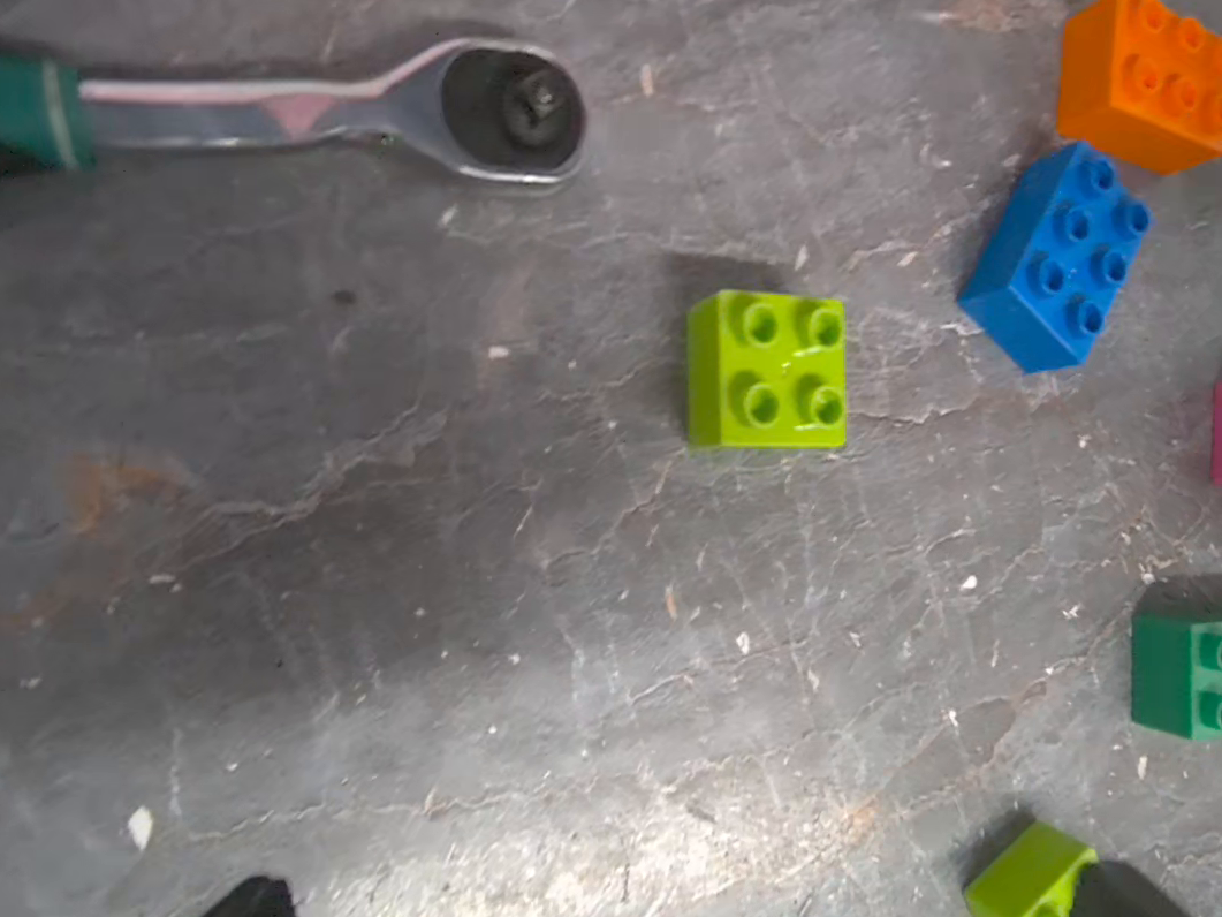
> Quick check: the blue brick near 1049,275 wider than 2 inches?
No
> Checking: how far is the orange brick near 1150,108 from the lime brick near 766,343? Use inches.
5.7 inches
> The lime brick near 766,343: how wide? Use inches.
1.4 inches
